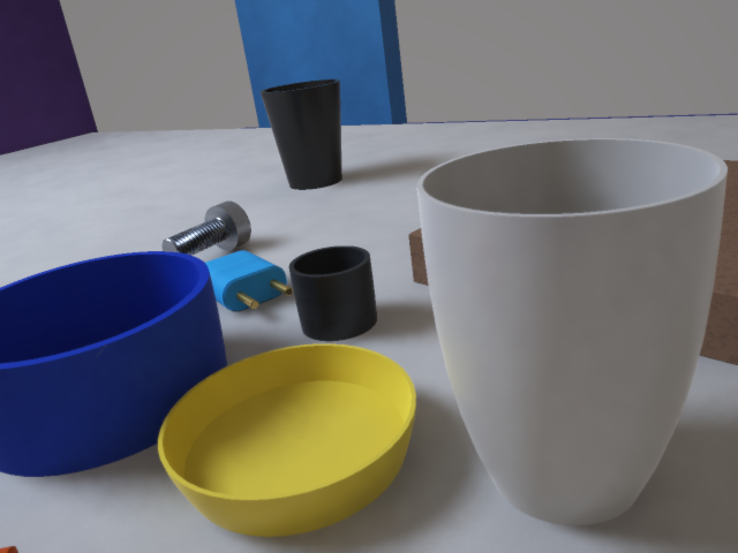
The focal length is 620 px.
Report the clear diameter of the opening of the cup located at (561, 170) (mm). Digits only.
66
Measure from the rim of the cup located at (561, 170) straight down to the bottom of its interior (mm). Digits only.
82
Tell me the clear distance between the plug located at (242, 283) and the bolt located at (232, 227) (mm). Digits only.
39
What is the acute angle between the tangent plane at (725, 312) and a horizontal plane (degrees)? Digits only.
90
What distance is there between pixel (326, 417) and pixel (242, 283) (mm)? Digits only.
118
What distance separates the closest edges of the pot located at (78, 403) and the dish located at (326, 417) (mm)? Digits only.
7
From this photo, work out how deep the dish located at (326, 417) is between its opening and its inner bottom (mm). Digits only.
13
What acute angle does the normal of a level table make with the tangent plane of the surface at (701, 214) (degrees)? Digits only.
0
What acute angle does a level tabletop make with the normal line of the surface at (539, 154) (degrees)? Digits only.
0
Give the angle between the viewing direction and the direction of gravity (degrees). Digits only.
67
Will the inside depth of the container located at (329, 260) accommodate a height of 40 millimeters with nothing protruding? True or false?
false
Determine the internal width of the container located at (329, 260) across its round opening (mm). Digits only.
32
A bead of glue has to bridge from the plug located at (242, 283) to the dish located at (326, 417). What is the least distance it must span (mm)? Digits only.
67
